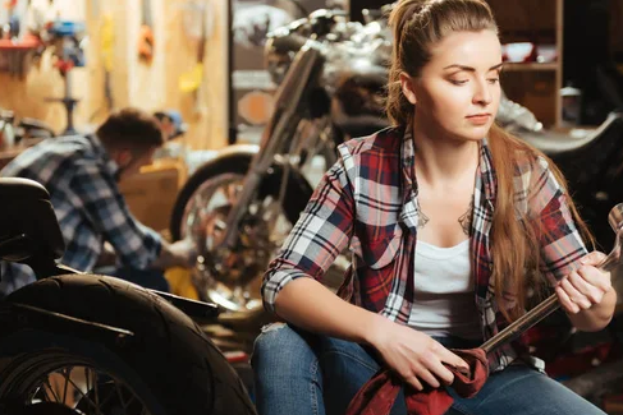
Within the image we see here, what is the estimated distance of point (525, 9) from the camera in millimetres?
4844

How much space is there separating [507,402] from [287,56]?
2219mm

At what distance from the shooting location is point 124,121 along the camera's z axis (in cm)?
316

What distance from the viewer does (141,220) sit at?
14.7ft

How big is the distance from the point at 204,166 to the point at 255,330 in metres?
0.64

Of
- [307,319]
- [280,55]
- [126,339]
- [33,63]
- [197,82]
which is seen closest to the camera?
[126,339]

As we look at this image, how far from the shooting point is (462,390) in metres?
1.58

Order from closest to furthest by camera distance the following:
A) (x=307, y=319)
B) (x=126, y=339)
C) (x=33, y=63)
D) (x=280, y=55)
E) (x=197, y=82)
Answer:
(x=126, y=339) < (x=307, y=319) < (x=280, y=55) < (x=33, y=63) < (x=197, y=82)

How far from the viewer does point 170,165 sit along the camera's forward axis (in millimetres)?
4711

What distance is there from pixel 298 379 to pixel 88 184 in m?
1.61

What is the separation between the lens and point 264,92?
5354mm

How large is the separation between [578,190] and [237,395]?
181 centimetres

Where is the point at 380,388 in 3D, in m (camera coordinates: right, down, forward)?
(0.09, 0.25, 1.58)

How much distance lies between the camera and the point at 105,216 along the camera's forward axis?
10.2 ft

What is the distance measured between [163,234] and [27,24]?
964mm

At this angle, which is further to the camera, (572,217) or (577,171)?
(577,171)

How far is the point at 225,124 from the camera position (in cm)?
541

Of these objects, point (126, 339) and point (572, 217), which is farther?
point (572, 217)

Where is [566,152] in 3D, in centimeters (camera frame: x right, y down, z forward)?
(67, -15, 304)

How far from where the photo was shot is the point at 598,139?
302cm

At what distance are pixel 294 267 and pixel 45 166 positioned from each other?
1537mm

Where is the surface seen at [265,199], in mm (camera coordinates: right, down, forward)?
(-150, -25, 3736)

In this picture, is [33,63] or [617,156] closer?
[617,156]
